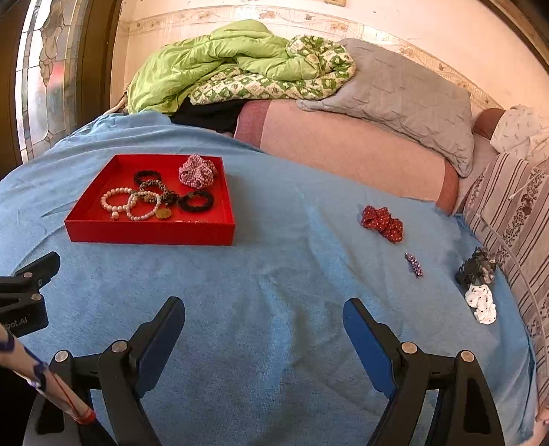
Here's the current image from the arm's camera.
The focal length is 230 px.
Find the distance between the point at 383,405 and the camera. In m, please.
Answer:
It's roughly 0.147 metres from the lens.
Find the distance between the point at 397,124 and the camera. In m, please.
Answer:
It's roughly 0.607 metres from the lens.
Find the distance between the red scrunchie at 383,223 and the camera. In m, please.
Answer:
It's roughly 0.393 metres from the lens.
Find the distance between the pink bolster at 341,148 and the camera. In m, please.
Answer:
It's roughly 0.650 metres from the lens.
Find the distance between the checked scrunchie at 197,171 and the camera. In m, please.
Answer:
It's roughly 0.383 metres from the lens.
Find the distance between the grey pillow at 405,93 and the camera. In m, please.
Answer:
It's roughly 0.580 metres from the lens.
